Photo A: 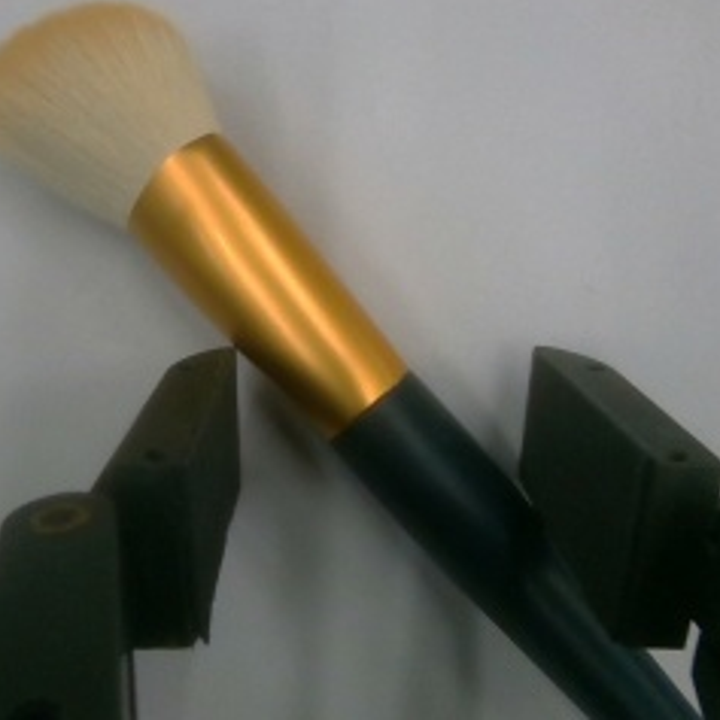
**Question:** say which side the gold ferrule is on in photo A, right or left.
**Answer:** Left

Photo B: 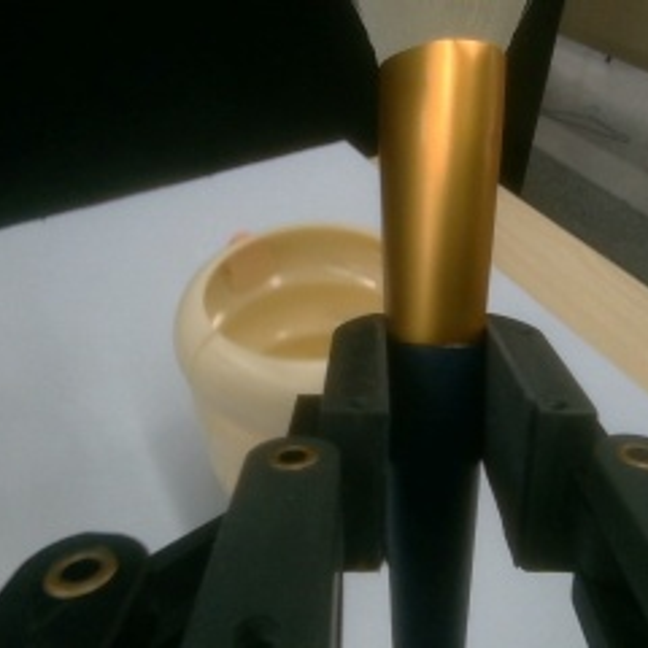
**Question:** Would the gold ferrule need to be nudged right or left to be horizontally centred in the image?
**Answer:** Left

